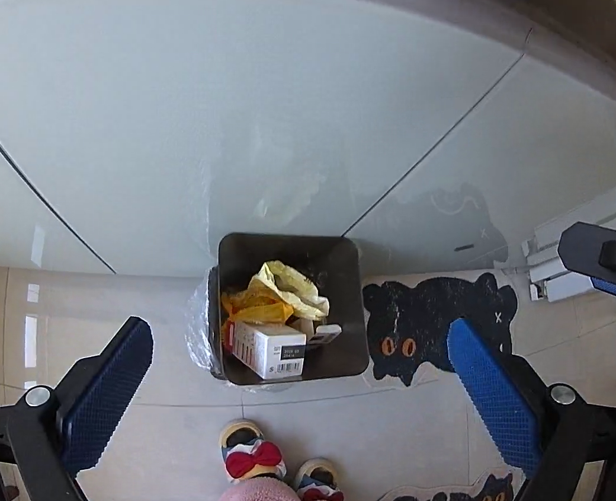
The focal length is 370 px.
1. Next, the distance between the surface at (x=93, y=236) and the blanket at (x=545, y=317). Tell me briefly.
I can't spot any blanket.
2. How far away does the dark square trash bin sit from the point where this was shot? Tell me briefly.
The distance between the lens and the dark square trash bin is 52.3 cm.
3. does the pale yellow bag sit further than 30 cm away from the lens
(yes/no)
yes
